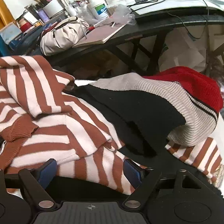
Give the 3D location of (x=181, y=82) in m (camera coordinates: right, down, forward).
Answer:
(0.197, -0.084, 0.376)

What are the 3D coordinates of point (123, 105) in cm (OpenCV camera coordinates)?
(2.1, -1.2, 27.1)

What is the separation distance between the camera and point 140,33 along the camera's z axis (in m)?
0.432

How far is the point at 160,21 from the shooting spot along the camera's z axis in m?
0.422

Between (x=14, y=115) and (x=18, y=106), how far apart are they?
2.5 centimetres

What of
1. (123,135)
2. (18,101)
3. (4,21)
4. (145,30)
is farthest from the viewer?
(4,21)

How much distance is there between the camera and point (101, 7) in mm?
614

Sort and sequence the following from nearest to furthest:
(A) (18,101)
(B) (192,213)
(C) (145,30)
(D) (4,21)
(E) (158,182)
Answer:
(B) (192,213), (E) (158,182), (A) (18,101), (C) (145,30), (D) (4,21)

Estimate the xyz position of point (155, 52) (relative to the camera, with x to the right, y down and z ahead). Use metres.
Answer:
(0.179, -0.237, 0.541)

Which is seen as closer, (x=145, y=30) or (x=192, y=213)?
(x=192, y=213)

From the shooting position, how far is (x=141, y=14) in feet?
1.431

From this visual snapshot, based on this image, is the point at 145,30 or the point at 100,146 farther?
the point at 145,30

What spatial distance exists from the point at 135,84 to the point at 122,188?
0.211 metres

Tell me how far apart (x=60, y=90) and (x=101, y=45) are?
292mm

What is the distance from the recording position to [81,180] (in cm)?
16.0

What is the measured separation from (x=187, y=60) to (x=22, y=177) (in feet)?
2.921

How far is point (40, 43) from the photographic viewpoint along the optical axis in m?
0.610

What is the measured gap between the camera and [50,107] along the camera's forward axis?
0.651 ft

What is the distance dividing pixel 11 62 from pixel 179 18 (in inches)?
18.29

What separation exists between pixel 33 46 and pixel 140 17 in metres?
0.507

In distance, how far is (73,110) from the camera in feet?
0.809

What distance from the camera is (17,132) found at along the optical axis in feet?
0.545

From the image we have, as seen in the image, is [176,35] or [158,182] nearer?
[158,182]
